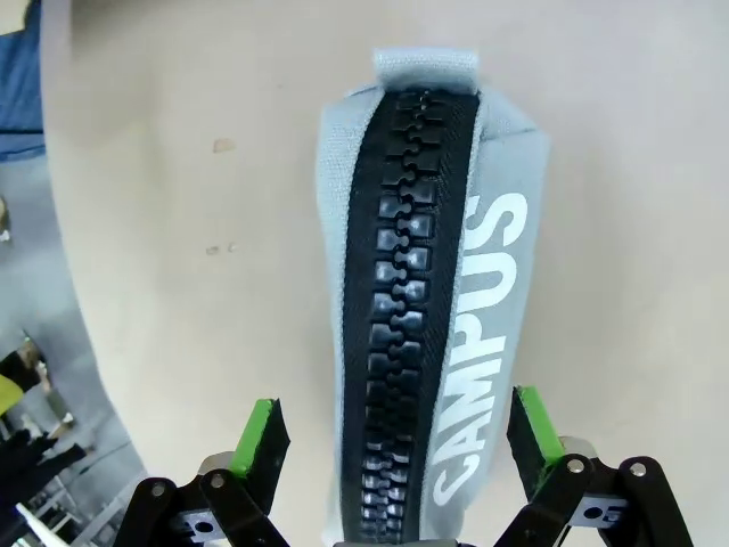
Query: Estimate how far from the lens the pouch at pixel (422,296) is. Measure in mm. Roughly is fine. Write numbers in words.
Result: one hundred nine millimetres
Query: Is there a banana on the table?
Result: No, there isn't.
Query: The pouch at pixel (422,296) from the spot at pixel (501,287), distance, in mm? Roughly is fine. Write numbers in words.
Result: fifty-four millimetres
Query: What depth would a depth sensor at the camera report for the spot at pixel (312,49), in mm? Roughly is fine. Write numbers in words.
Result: one hundred seventy-two millimetres
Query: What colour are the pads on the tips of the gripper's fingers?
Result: The pads on the gripper's fingertips are bright green.
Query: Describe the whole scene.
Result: A pale blue-grey fabric pouch with a chunky black zipper and white lettering lies on a light-coloured table. Two black gripper fingers with green pads reach in from the bottom of the view. Past the table's edge on the left, there is a grey floor with some clutter.
